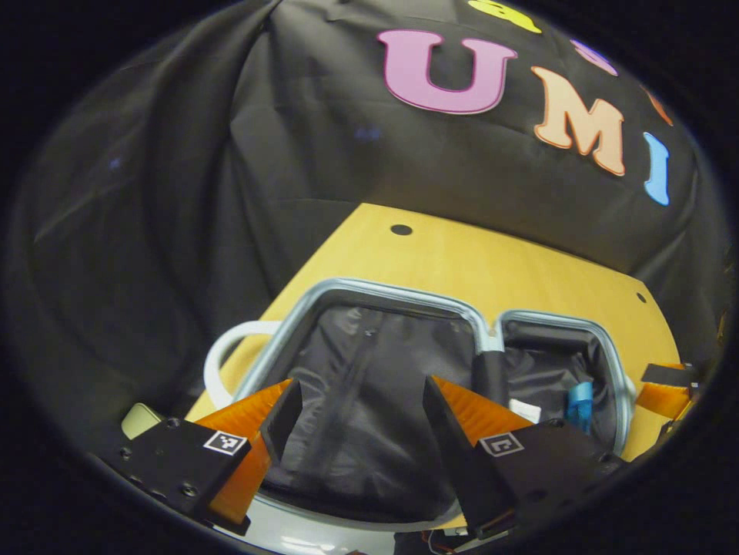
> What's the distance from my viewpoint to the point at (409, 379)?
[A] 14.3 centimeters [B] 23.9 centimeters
B
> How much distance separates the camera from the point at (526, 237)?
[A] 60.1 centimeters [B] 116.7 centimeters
A
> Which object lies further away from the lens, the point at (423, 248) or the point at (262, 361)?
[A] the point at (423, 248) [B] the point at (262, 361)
A
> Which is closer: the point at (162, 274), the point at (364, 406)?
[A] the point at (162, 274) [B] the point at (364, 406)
B
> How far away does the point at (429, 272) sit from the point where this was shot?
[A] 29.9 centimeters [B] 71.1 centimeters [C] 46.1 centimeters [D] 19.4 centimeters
C
